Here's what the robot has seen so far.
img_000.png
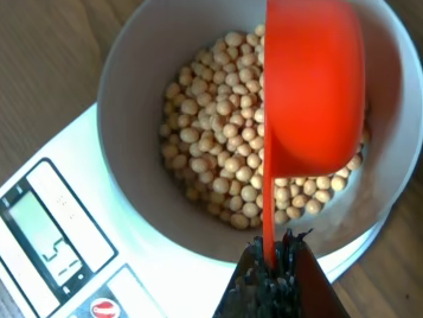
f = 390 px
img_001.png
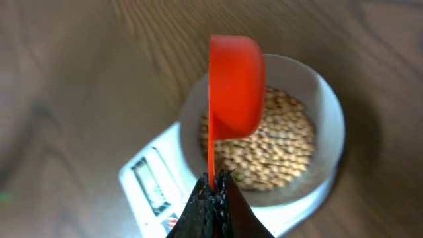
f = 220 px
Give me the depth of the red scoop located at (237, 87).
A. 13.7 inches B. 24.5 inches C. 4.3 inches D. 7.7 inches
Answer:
C
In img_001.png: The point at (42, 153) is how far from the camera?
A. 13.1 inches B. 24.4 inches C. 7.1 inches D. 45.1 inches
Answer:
A
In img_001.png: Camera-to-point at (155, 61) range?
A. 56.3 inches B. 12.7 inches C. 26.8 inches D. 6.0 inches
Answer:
B
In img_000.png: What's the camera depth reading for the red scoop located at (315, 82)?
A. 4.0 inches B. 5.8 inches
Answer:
A
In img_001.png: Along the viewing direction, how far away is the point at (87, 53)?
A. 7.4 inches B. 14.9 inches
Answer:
B
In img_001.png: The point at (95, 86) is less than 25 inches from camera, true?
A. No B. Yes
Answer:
B
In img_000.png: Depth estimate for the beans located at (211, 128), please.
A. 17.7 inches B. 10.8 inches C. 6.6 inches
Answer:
C
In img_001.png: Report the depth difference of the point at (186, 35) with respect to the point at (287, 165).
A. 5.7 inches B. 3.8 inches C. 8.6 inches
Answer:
A
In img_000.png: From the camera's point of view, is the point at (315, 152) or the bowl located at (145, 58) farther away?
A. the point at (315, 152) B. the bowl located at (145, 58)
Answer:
B
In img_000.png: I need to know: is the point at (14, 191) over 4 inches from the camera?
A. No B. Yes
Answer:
B
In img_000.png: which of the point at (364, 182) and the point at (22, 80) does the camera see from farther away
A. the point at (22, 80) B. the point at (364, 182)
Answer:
A
